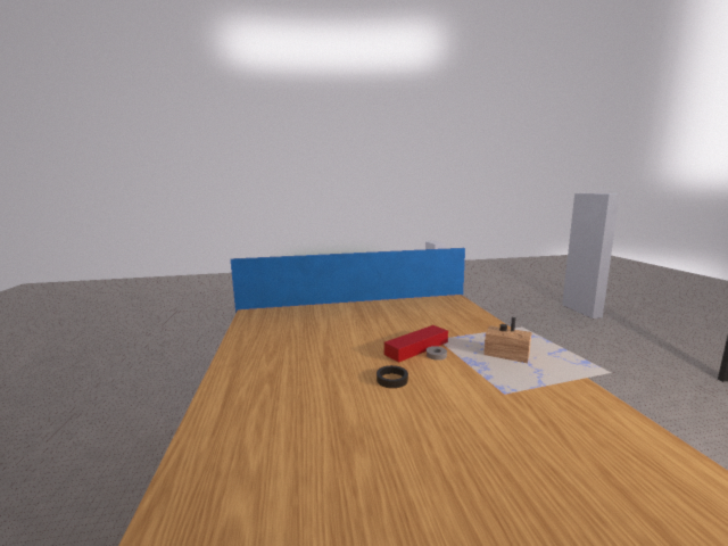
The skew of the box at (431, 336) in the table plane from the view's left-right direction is 38 deg.
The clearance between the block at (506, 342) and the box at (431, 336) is 141 mm.
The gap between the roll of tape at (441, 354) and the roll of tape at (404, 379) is 149 mm.
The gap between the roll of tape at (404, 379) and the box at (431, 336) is 67 mm.
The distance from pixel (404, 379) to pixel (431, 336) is 283 mm.
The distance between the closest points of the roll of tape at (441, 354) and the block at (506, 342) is 130 mm.
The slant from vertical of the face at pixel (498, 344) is 0 deg.
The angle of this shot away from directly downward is 77 deg.
